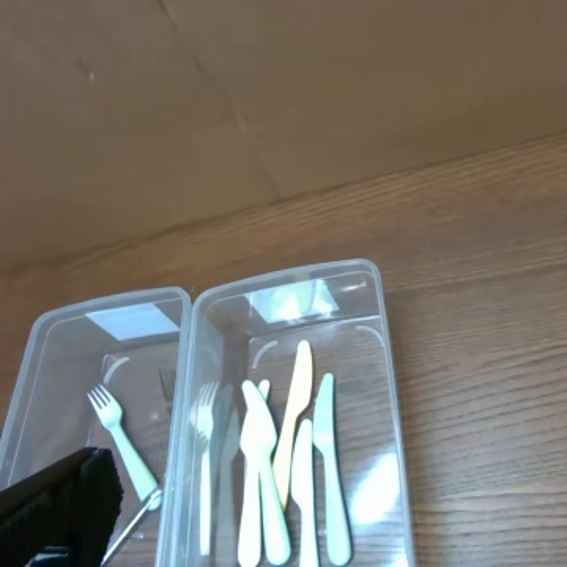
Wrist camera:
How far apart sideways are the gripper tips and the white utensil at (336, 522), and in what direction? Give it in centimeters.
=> 1.8 cm to the left
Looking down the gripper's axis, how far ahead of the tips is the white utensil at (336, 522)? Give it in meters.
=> 0.250 m
